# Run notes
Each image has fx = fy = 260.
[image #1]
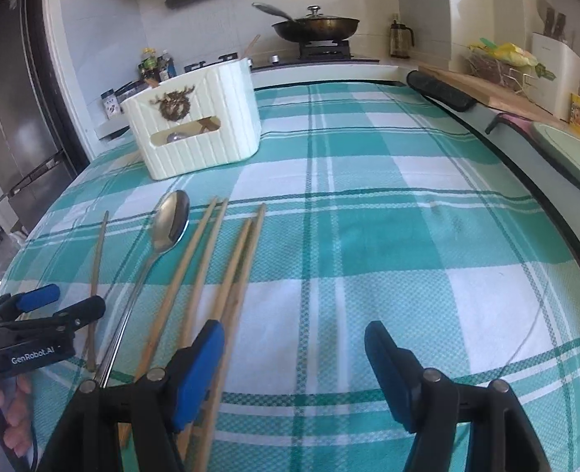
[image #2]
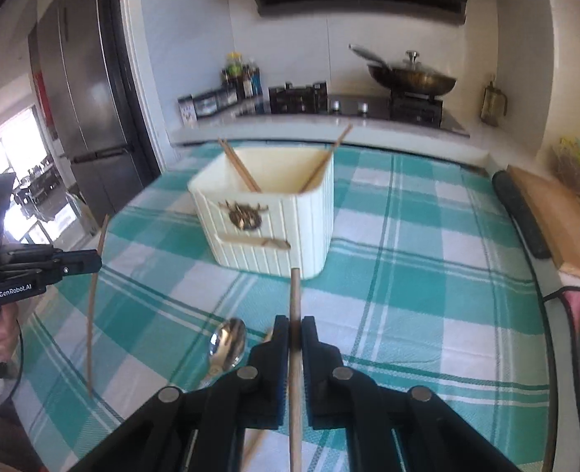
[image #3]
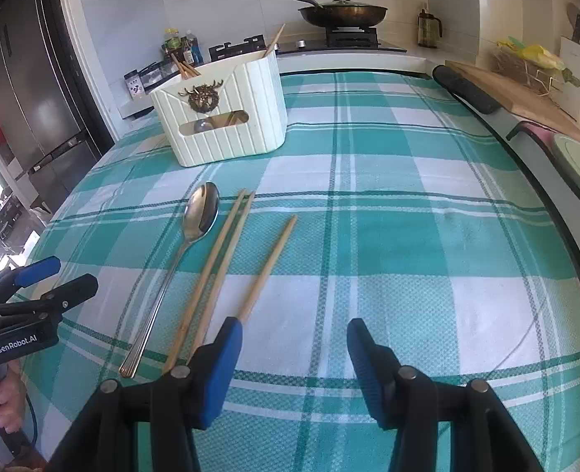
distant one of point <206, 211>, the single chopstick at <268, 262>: point <206, 211>
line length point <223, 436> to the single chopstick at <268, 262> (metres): 0.13
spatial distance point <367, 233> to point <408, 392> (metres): 0.16
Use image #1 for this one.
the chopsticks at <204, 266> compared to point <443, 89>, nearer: chopsticks at <204, 266>
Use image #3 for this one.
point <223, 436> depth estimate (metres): 0.12
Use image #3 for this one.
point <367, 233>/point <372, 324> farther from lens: point <367, 233>
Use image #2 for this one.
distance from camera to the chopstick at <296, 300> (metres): 0.13
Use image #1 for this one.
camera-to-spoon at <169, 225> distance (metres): 0.21
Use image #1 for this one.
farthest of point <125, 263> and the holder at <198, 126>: holder at <198, 126>
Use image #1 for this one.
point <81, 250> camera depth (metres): 0.24
